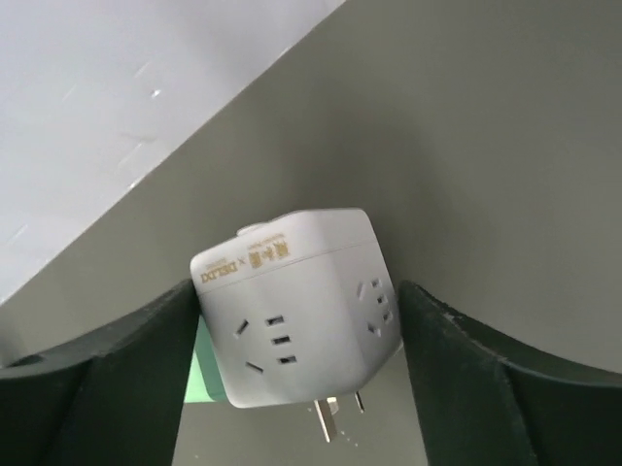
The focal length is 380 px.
Right now, the white socket adapter is 33 millimetres from the gripper tips.
